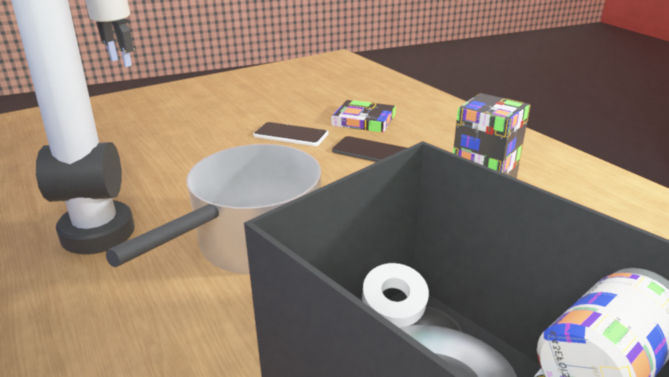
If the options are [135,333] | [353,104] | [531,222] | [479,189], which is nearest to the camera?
[531,222]

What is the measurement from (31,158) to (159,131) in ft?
0.862

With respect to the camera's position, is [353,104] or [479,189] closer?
[479,189]

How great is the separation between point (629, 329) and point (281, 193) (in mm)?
621

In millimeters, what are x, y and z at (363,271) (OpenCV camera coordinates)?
(36, 102, 663)

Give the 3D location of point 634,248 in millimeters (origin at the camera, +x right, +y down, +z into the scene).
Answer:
(276, 55, 496)

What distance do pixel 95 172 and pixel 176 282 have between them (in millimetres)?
197

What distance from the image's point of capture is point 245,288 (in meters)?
0.757

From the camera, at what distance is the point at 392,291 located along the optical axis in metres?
0.728

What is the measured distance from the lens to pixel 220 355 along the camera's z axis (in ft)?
2.137

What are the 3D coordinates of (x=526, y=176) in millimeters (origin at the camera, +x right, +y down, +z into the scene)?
(366, -24, 1027)

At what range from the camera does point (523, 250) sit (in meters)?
0.592

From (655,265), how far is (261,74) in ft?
4.126

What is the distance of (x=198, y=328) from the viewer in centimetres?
69.1

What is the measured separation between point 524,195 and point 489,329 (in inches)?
7.90

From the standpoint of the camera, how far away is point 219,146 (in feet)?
3.778

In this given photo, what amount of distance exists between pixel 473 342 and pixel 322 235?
19.4 cm

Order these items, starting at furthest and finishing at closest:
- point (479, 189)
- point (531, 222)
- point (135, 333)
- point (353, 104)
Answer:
point (353, 104), point (135, 333), point (479, 189), point (531, 222)

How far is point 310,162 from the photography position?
0.860m

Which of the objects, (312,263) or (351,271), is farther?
(351,271)

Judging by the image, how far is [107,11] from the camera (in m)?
0.958

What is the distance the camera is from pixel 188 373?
629 millimetres

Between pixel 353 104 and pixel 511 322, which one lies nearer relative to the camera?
pixel 511 322
